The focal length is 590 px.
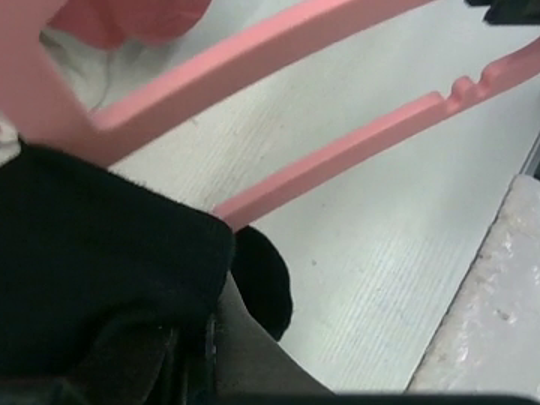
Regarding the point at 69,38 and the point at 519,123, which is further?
the point at 519,123

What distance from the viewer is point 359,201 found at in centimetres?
51.4

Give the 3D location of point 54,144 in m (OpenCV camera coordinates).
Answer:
(-0.056, -0.015, 0.148)

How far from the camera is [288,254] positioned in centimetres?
49.6

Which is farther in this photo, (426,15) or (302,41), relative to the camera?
(426,15)

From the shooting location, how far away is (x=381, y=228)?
1.674 ft

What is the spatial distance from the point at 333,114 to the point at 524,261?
20.5 cm

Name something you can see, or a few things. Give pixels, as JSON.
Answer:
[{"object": "hanger", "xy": [338, 27]}]

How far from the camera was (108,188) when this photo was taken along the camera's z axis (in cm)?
13.5

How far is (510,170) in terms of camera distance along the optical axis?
53.4 cm

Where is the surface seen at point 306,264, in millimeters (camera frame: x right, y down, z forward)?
(30, 52, 496)

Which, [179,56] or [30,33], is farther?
[179,56]

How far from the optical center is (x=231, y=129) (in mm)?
519

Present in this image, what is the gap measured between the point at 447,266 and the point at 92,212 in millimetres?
425

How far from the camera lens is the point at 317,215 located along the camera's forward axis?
0.508m

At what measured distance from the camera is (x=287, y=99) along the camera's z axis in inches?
20.91

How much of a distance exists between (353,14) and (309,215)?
13.41 inches

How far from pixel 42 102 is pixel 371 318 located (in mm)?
399
